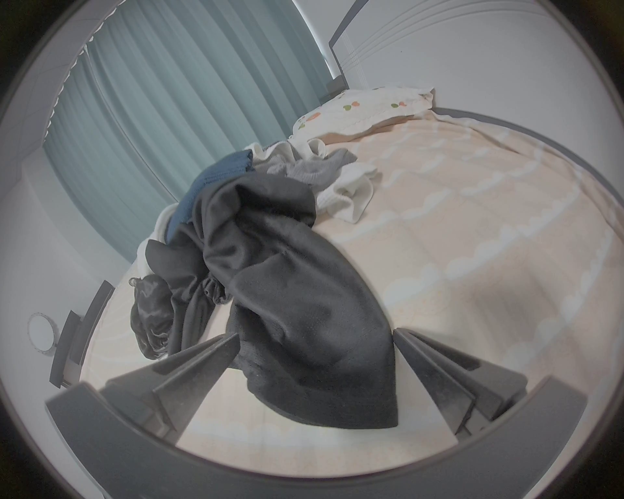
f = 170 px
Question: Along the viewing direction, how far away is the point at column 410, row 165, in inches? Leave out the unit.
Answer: 8.3

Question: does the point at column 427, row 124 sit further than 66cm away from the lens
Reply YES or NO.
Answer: NO

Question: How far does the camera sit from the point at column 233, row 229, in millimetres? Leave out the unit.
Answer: 146

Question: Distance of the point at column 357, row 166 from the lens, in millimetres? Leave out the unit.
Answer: 212

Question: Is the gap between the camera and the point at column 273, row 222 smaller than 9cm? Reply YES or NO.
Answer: NO

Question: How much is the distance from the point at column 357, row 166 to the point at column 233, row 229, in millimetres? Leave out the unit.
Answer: 177

